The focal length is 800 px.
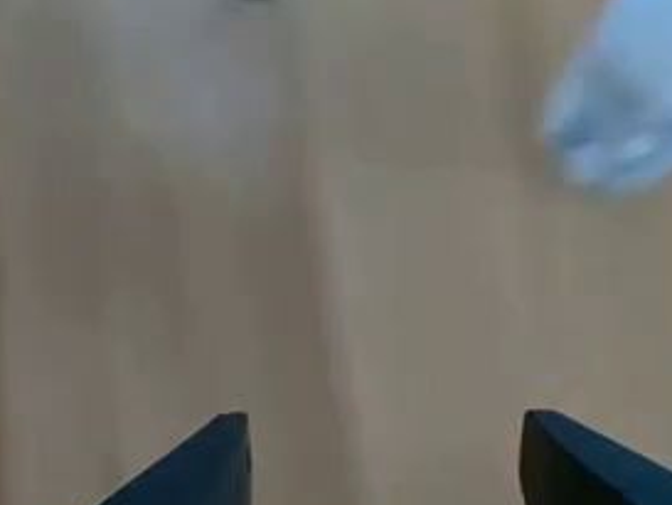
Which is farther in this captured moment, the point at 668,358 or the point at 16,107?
the point at 16,107

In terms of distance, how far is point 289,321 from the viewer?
1.048 feet

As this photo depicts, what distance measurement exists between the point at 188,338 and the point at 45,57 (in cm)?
13.7

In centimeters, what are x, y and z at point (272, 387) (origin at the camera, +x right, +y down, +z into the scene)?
(-2.5, 5.4, 31.2)

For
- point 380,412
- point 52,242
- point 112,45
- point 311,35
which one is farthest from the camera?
point 112,45

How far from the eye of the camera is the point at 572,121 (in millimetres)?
180

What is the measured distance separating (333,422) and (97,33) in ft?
0.636

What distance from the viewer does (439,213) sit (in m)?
0.183

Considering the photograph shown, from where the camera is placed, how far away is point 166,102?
0.342m

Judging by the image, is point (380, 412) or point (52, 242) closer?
point (380, 412)

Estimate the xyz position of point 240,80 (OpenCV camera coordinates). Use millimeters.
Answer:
(-41, -73, 347)

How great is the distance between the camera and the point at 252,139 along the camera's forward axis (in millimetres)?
340

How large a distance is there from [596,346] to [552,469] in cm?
9.0

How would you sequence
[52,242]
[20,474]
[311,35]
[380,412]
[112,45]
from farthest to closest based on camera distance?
1. [112,45]
2. [52,242]
3. [20,474]
4. [311,35]
5. [380,412]

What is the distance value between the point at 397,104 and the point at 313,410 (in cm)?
15.6

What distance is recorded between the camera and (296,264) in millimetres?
326

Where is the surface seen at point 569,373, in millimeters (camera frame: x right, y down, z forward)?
(51, 27, 175)

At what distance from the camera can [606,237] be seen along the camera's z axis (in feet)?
0.602

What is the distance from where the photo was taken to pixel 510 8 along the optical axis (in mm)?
198

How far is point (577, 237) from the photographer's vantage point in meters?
0.183

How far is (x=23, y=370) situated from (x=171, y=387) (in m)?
0.058

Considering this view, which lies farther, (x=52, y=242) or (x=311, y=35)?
(x=52, y=242)

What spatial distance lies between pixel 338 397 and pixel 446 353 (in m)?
0.144
